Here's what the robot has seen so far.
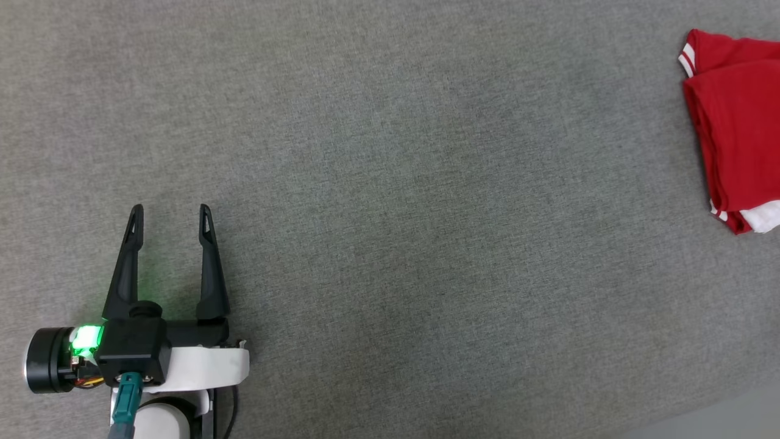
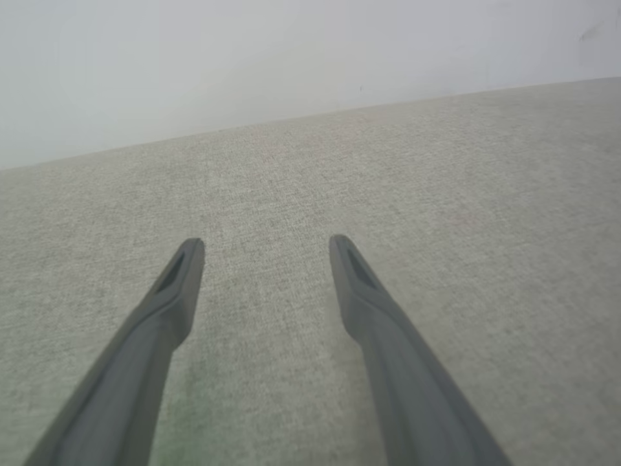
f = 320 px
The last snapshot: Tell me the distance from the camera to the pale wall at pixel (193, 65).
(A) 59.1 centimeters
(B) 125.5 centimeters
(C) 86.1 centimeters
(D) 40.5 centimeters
(D) 40.5 centimeters
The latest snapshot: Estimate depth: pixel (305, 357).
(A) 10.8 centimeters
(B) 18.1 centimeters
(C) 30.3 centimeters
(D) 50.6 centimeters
(A) 10.8 centimeters
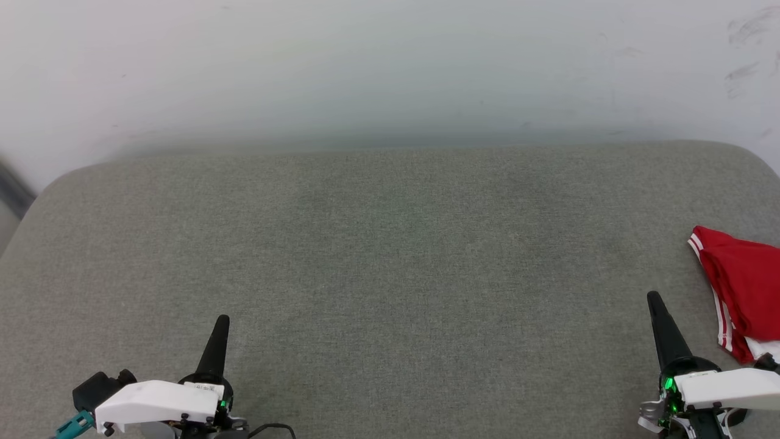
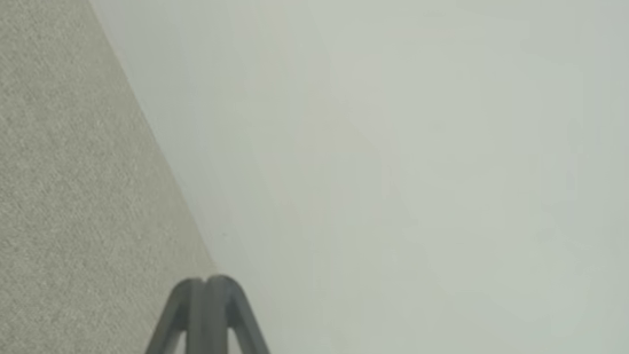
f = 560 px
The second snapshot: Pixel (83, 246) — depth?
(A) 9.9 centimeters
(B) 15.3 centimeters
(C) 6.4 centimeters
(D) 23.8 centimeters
(B) 15.3 centimeters
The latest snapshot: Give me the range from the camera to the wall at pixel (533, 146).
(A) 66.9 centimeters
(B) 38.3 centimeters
(A) 66.9 centimeters
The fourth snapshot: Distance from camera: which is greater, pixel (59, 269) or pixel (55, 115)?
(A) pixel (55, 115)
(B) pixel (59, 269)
(A) pixel (55, 115)
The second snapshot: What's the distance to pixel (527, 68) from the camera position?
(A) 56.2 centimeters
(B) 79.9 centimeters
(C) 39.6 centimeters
(A) 56.2 centimeters
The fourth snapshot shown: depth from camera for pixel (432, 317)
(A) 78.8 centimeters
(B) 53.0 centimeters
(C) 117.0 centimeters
(A) 78.8 centimeters
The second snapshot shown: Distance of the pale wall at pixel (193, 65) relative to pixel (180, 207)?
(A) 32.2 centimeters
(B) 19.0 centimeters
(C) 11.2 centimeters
(A) 32.2 centimeters
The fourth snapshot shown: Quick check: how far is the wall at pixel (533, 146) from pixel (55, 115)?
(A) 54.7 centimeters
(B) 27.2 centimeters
(A) 54.7 centimeters
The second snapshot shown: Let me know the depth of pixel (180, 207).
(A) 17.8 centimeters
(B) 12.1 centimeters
(A) 17.8 centimeters
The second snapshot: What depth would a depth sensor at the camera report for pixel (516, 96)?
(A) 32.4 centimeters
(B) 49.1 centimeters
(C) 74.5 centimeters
(A) 32.4 centimeters
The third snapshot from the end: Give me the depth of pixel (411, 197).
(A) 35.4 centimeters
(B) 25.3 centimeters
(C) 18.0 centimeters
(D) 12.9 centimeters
(C) 18.0 centimeters
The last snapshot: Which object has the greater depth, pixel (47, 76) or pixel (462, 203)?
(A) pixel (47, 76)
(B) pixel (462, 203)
(B) pixel (462, 203)
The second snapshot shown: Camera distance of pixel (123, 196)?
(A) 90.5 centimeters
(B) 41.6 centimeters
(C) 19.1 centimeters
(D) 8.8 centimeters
(C) 19.1 centimeters
